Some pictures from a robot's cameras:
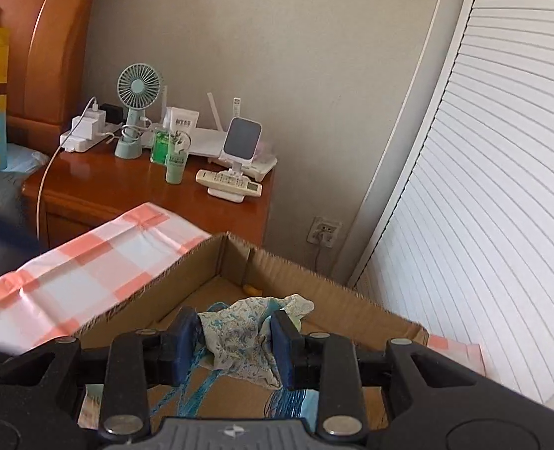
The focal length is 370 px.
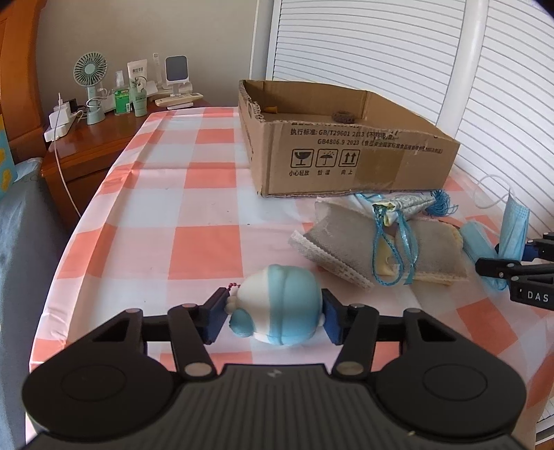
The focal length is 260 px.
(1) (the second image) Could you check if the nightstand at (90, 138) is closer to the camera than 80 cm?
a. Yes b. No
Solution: a. Yes
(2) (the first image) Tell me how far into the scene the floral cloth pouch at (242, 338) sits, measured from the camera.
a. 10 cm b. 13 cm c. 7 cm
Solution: b. 13 cm
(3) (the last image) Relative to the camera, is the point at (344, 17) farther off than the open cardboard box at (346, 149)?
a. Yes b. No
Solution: a. Yes
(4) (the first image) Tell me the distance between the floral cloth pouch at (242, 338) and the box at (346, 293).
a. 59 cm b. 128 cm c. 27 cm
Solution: c. 27 cm
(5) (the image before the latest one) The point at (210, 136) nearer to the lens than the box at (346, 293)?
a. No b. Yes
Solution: a. No
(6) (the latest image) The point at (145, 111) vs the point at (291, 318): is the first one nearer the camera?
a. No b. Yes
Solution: a. No
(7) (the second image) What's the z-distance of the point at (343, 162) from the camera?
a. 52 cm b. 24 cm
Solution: b. 24 cm
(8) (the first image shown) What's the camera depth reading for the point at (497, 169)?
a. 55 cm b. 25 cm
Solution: a. 55 cm
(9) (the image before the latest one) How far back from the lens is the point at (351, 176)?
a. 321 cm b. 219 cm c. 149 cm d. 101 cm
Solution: d. 101 cm
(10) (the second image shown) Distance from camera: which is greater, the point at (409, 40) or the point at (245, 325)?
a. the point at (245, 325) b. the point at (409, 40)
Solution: b. the point at (409, 40)
